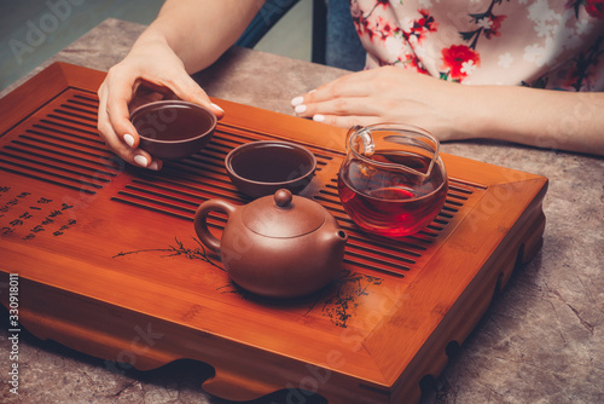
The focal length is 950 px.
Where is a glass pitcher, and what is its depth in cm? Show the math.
Pixel: (391, 179)
Edge pixels: (379, 123), (404, 235)
Apparent span = sqrt((404 - 379)^2 + (235 - 123)^2) = 115 px
True span: about 10.9 cm
Distance = focal length * true span / apparent span = 950 * 10.9 / 115 = 90.0 cm
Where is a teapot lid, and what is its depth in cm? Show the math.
Pixel: (283, 215)
Edge pixels: (242, 215), (324, 215)
Apparent span = 324 - 242 = 82 px
True span: about 7.0 cm
Distance = focal length * true span / apparent span = 950 * 7.0 / 82 = 81.1 cm
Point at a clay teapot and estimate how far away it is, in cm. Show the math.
Pixel: (276, 243)
Edge pixels: (195, 226), (342, 258)
Apparent span = sqrt((342 - 195)^2 + (258 - 226)^2) = 150 px
True span: about 12.8 cm
Distance = focal length * true span / apparent span = 950 * 12.8 / 150 = 81.1 cm
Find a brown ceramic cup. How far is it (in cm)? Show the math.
Pixel: (269, 167)
Edge pixels: (226, 168), (315, 166)
Apparent span = sqrt((315 - 226)^2 + (168 - 166)^2) = 89 px
True span: about 9.0 cm
Distance = focal length * true span / apparent span = 950 * 9.0 / 89 = 96.1 cm
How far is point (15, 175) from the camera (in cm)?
98.2
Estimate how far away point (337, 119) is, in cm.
117.3
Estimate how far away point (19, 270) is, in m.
0.85
